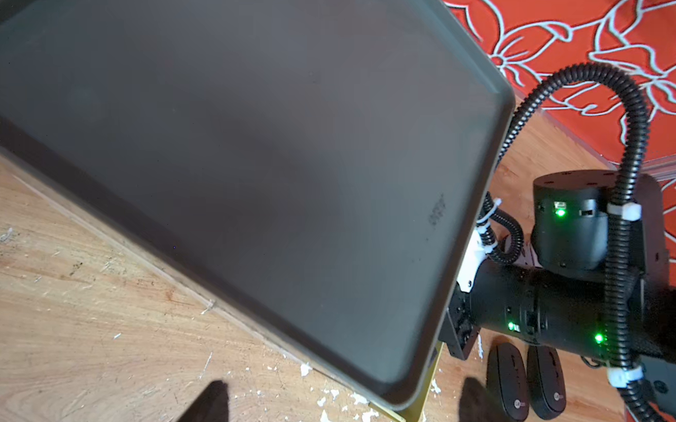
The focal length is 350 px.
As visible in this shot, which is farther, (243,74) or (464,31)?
(464,31)

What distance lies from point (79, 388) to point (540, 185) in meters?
0.374

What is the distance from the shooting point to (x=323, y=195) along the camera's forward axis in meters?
0.157

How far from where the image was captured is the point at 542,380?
1.584 feet

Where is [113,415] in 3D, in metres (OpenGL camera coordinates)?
(-0.174, -0.148, -0.274)

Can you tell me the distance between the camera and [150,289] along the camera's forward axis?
29.8 cm

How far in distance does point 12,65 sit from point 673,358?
1.113 feet

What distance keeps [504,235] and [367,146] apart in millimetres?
185

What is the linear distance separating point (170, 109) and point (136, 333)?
0.754 ft

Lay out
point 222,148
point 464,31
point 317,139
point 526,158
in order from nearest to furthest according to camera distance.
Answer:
point 222,148, point 317,139, point 464,31, point 526,158

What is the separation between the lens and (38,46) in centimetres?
11.2

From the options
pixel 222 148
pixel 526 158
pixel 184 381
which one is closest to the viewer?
pixel 222 148

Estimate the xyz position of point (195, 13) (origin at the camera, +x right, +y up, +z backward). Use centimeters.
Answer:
(-5.8, 7.6, -14.0)

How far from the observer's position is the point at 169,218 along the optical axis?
123 millimetres

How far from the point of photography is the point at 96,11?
0.400 feet

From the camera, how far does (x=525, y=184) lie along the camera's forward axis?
1.910ft

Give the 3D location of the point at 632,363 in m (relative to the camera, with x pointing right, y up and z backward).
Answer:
(0.192, -0.093, -0.225)

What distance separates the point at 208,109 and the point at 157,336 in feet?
0.761

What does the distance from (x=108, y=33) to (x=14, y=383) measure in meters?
0.261

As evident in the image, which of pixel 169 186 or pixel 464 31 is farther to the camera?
pixel 464 31

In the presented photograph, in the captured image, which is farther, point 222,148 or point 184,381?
point 184,381

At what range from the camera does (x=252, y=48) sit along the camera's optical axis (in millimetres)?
150

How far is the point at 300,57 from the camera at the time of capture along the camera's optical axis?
16.2cm
